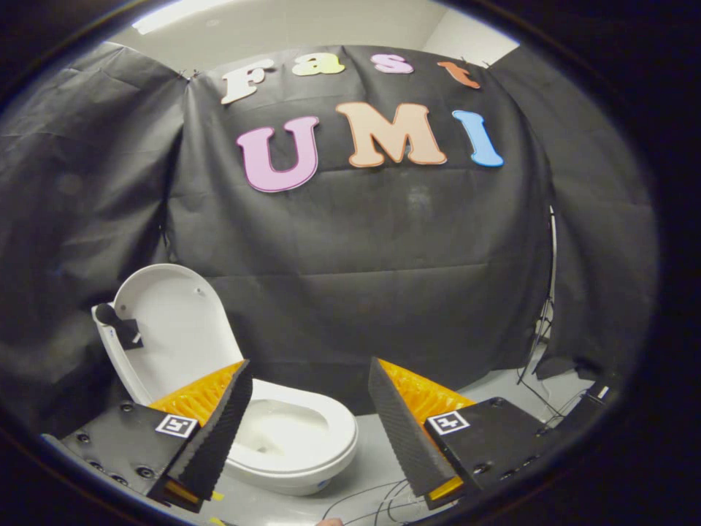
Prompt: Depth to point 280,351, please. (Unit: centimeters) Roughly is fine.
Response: 80 cm

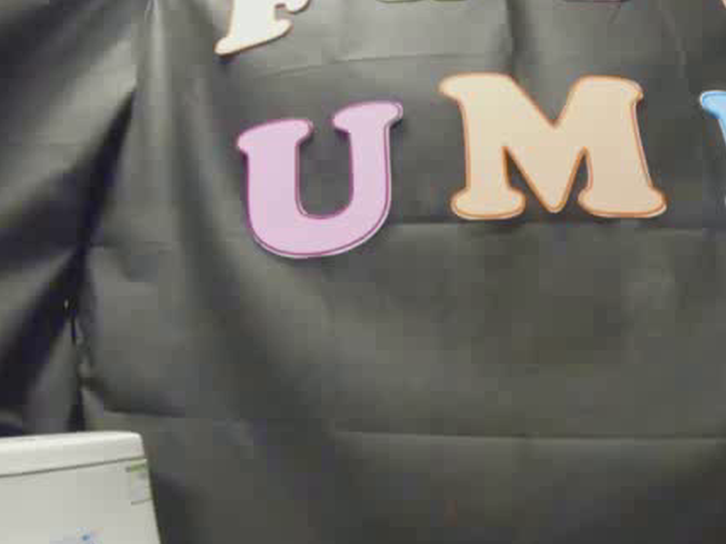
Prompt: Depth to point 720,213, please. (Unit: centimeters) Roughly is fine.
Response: 88 cm

